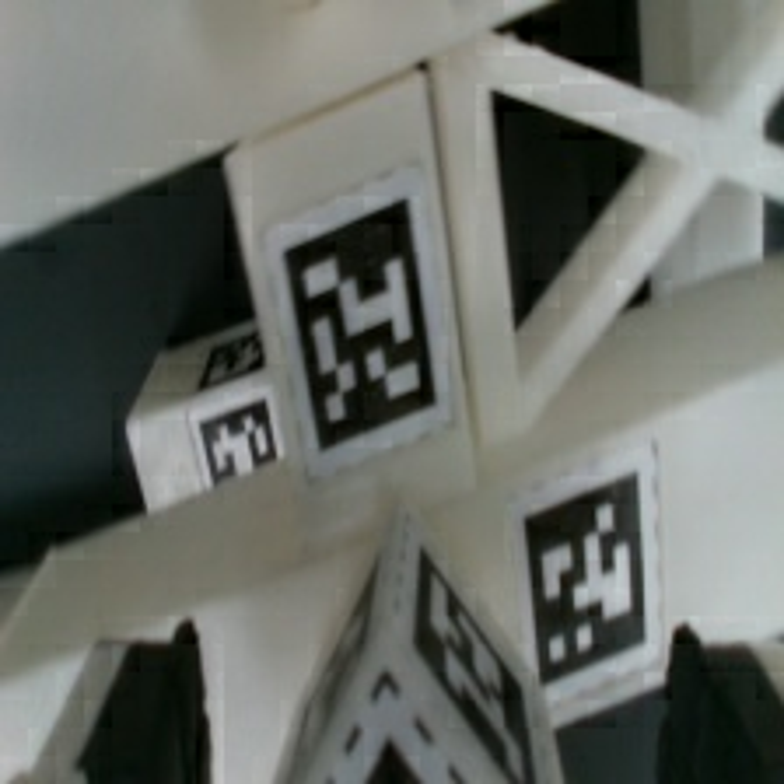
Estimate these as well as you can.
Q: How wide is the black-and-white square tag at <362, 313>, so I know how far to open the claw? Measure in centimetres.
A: The black-and-white square tag at <362, 313>: about 2.5 cm.
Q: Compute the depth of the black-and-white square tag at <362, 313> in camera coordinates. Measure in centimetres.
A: I'd say 8.8 cm.
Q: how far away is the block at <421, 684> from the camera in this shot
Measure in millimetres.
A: 62 mm, roughly.
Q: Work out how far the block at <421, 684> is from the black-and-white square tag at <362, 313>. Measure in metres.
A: Just about 0.037 m.
